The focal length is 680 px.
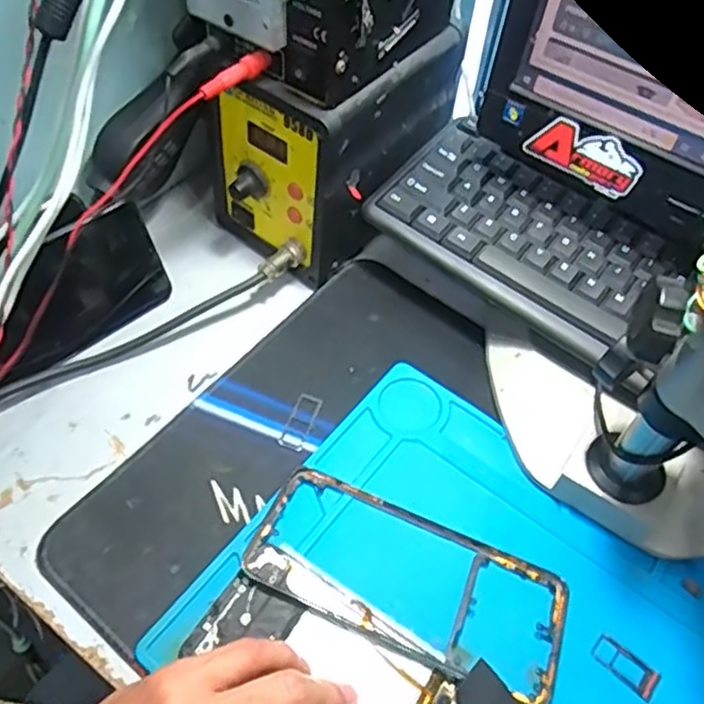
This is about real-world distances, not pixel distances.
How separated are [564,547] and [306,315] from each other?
222mm

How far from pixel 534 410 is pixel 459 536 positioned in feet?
0.305

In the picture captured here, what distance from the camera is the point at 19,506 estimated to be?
38.2 centimetres

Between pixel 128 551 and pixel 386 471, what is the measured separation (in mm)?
151

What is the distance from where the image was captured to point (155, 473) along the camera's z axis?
397 millimetres

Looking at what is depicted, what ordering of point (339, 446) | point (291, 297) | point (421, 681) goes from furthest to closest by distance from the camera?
point (291, 297)
point (339, 446)
point (421, 681)

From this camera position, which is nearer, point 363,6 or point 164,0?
point 363,6

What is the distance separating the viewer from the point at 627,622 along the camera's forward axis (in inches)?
14.30

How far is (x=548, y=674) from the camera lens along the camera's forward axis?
13.18 inches

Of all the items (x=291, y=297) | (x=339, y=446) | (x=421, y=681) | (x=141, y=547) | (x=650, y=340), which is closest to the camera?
(x=650, y=340)

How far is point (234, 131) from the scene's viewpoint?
439mm

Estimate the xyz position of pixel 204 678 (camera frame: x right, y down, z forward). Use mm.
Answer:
(-61, 135, 283)

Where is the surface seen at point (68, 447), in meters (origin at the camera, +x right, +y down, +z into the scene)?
(-0.168, 0.056, 0.405)

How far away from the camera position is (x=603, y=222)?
1.504ft

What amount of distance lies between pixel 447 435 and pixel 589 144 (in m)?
0.195

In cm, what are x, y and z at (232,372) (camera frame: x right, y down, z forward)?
(-7.7, 1.4, 44.2)

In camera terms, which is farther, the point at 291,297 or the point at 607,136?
the point at 291,297

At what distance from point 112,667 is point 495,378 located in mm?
274

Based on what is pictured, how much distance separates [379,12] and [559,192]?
17.8 cm

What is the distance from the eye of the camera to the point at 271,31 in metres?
0.366

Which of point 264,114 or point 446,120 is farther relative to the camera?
point 446,120

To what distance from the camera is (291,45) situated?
0.375 meters

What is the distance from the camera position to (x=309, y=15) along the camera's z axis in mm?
351
